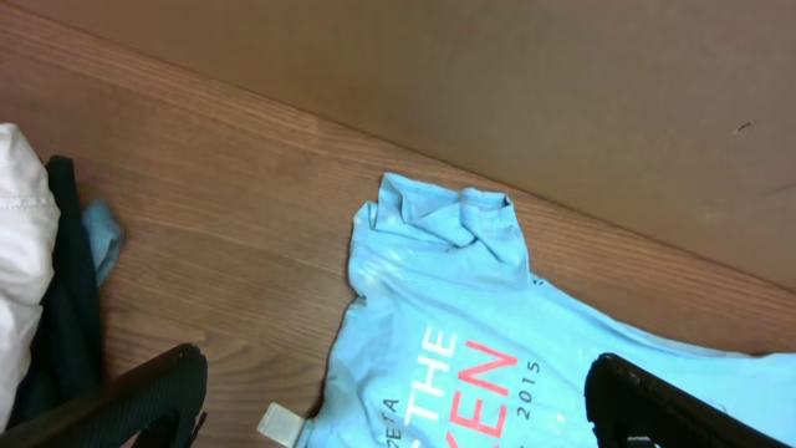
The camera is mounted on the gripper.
What's the overall length of the blue cloth near (103, 229)?
(1) 3.2 centimeters
(2) 6.1 centimeters
Answer: 2
